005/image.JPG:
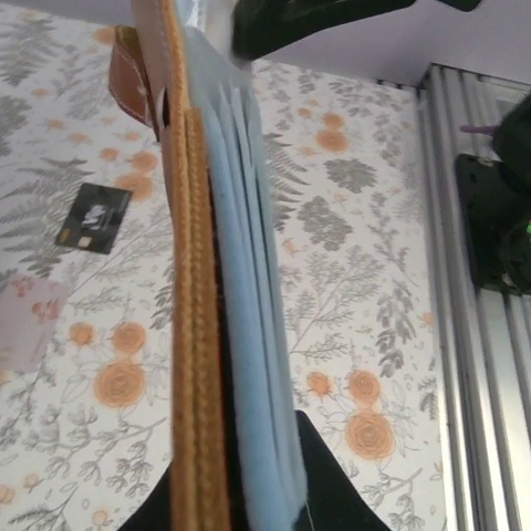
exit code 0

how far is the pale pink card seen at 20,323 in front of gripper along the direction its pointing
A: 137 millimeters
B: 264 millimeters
B
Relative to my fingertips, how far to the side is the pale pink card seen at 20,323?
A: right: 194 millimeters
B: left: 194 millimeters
B
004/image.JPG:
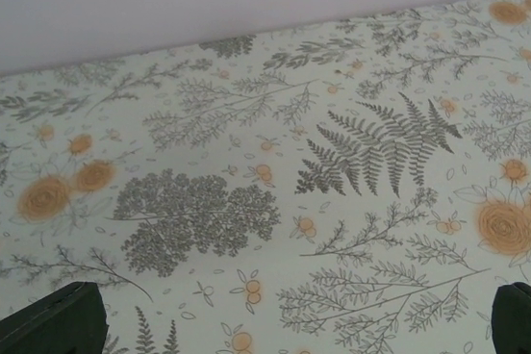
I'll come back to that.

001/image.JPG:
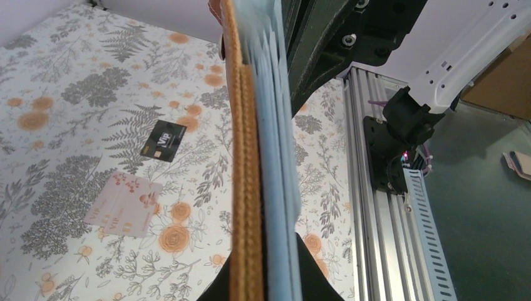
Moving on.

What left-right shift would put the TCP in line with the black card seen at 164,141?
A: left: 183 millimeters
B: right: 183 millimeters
A
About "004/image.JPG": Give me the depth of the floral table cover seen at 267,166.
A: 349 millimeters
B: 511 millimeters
A
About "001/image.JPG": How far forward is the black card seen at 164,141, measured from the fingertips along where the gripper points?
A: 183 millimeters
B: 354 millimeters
B
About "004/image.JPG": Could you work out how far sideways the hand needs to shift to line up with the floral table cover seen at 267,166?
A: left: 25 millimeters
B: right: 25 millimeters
A
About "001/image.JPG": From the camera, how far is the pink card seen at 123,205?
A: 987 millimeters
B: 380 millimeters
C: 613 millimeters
B
